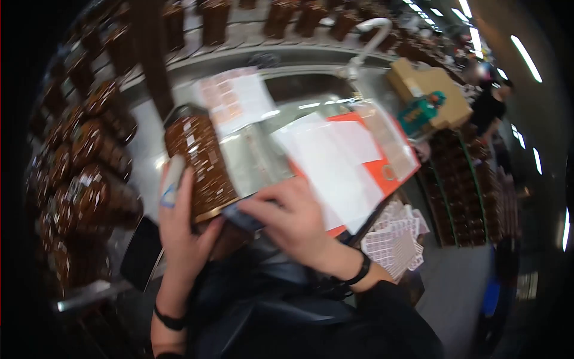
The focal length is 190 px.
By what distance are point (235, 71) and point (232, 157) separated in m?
0.268

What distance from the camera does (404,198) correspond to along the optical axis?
92.5 centimetres

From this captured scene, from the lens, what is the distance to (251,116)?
1.328 feet

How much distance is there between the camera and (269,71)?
18.35 inches

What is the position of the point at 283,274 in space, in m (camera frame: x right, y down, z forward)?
(-0.043, 0.216, 0.388)

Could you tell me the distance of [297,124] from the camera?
1.475 feet

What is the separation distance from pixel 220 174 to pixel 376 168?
1.365ft

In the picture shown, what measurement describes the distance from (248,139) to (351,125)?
0.947 ft

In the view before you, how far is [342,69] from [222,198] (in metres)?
0.621

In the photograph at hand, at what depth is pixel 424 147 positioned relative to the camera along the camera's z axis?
1.044 metres

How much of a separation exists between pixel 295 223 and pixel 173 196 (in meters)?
0.152

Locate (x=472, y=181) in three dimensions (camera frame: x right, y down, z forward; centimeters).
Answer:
(147.3, 0.1, 107.1)

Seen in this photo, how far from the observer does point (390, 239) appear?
2.673 ft

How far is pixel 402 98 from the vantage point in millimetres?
686

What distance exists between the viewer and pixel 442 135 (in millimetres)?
1195

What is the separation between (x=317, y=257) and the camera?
22.2 centimetres

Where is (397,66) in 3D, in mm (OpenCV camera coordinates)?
(457, -554, 668)
